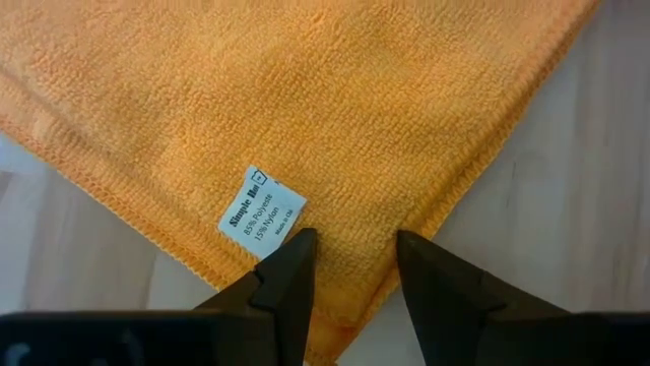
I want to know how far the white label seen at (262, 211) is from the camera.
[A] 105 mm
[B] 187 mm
A
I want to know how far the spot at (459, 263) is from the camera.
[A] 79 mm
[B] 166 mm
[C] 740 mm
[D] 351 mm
A
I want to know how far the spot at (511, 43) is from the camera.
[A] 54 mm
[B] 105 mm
B
